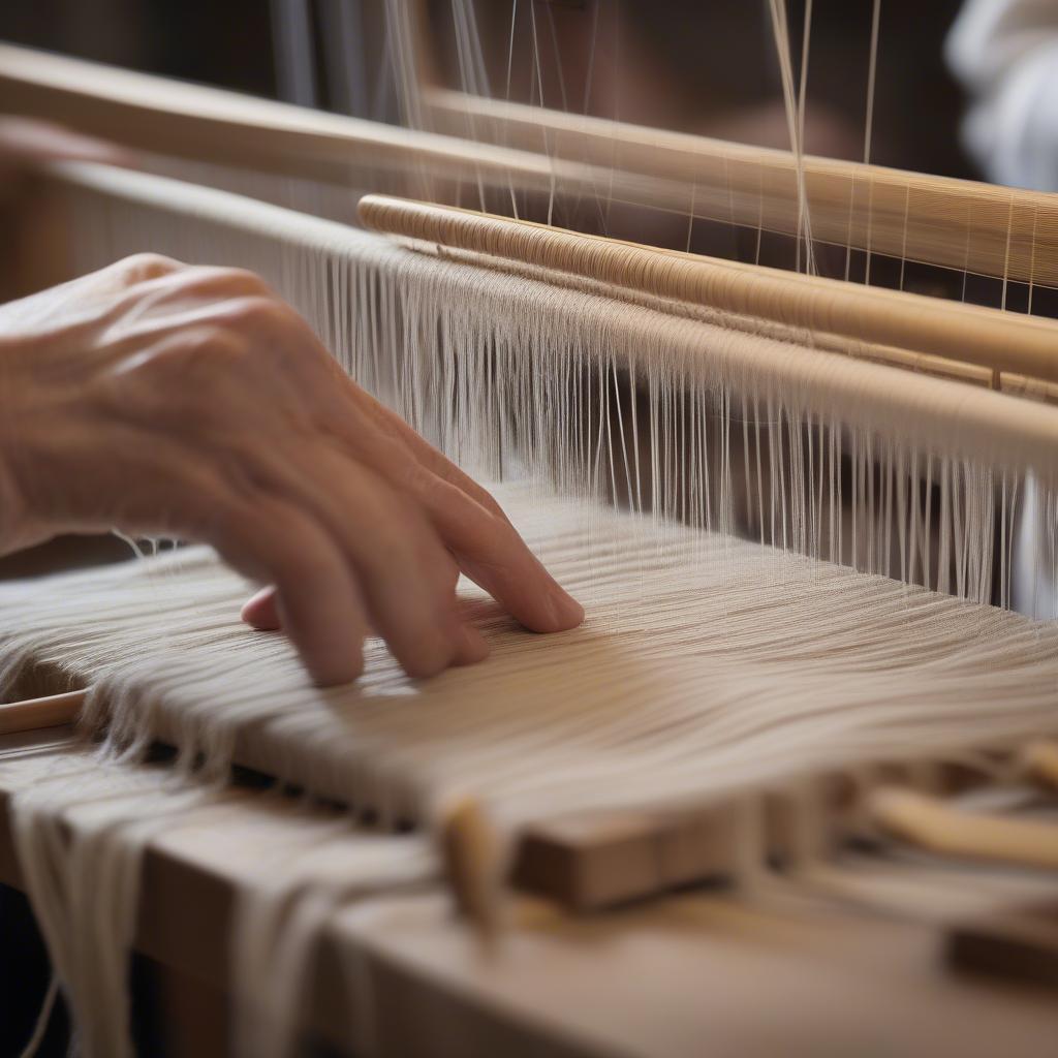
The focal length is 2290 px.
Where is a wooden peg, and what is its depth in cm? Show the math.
Pixel: (472, 866)
Endpoints: (459, 800), (488, 943)
Apparent size = √((488 - 459)² + (943 - 800)²) = 146 px
True size ≈ 4.8 cm
Depth = focal length · true size / apparent size = 2290 · 4.8 / 146 = 75.3 cm
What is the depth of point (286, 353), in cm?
90.1
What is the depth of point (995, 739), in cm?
83.1
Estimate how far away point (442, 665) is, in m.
0.923
